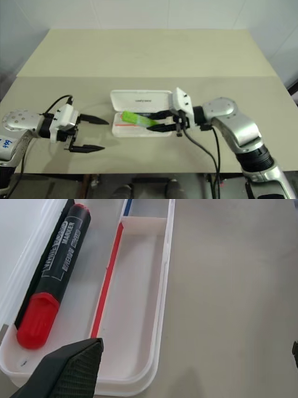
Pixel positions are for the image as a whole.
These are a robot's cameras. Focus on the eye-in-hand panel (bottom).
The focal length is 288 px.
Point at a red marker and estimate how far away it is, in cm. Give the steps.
Pixel: (53, 277)
Opposite edges: (41, 271), (67, 281)
Apparent span = sqrt((67 - 41)^2 + (281 - 271)^2) = 28 px
Real span: about 1.7 cm
Distance = focal length * real span / apparent span = 288 * 1.7 / 28 = 17.5 cm
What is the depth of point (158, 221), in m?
0.208
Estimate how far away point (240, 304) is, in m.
0.197
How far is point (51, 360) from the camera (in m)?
0.078
